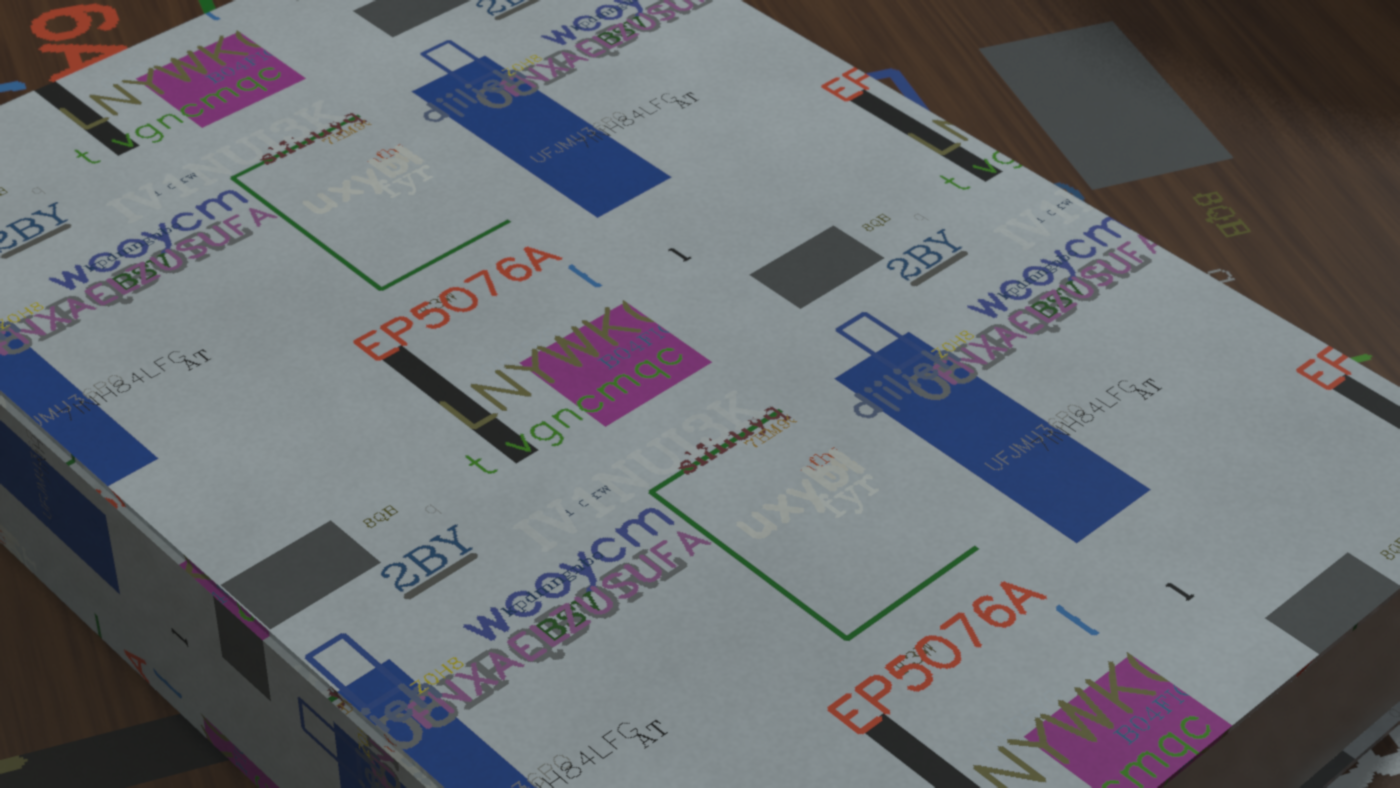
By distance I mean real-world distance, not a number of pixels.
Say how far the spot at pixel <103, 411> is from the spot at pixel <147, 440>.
0.009 meters
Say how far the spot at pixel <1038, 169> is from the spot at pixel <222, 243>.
0.143 meters
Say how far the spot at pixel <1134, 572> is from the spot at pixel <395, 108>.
0.138 meters
